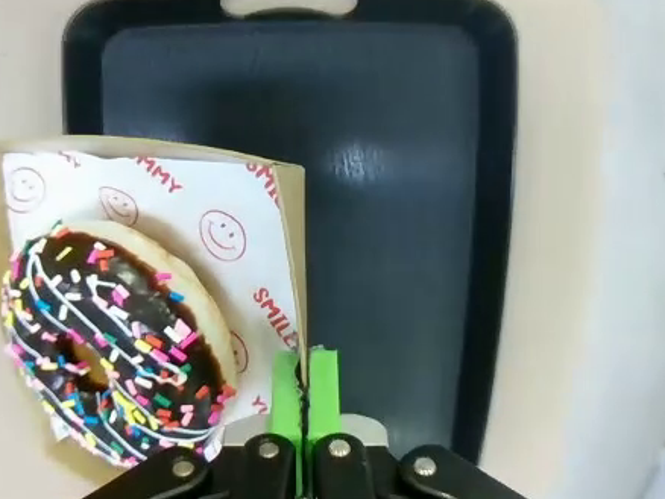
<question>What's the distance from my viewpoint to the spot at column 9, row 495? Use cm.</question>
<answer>41.7 centimeters</answer>
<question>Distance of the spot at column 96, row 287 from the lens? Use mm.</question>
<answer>148 millimeters</answer>
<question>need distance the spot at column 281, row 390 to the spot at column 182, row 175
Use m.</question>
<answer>0.065 meters</answer>
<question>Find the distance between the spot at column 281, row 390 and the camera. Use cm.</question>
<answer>13.1 centimeters</answer>
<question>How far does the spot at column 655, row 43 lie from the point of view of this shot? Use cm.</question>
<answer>114.7 centimeters</answer>
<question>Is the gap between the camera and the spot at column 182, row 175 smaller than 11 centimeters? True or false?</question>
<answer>False</answer>
